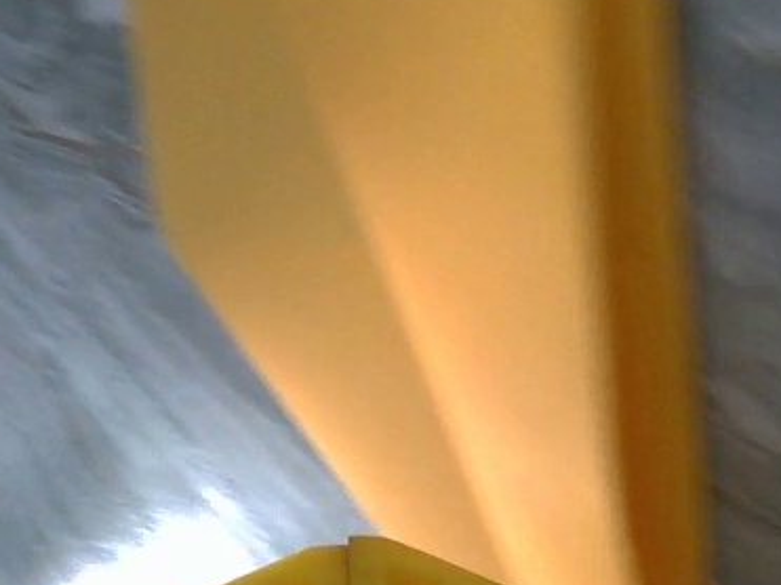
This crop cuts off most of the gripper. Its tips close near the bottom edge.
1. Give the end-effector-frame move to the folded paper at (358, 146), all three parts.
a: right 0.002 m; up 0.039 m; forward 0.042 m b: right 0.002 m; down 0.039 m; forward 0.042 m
a
